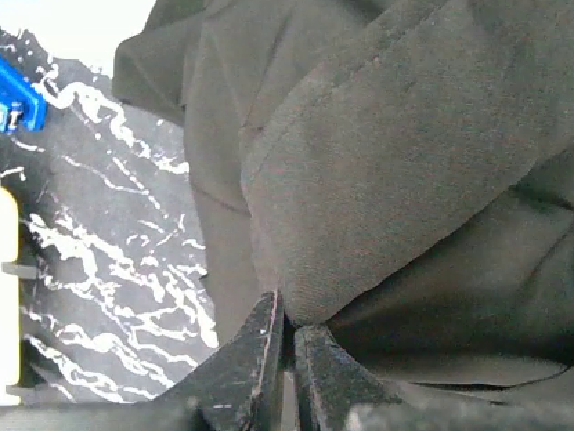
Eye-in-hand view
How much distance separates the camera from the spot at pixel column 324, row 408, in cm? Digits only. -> 7.3
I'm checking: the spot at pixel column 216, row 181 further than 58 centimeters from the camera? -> No
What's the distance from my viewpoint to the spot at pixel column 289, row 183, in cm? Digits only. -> 12.0
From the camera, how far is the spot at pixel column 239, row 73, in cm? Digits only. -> 19.8
